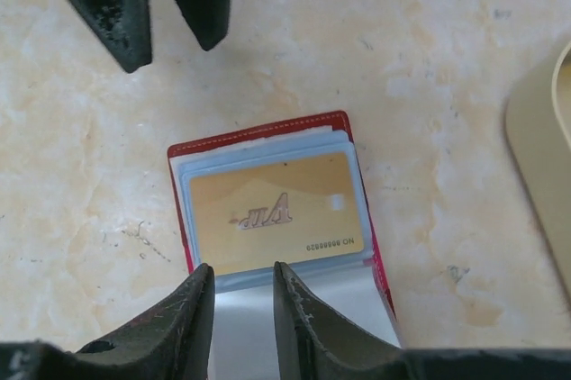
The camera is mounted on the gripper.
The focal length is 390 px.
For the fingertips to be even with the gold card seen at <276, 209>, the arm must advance 5.6 centimetres.
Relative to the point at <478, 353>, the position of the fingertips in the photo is higher.
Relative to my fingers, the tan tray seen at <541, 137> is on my right.
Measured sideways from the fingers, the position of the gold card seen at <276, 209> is 1.6 centimetres to the right.
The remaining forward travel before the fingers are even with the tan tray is 7.1 centimetres.
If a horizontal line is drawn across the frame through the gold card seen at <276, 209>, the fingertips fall below it.
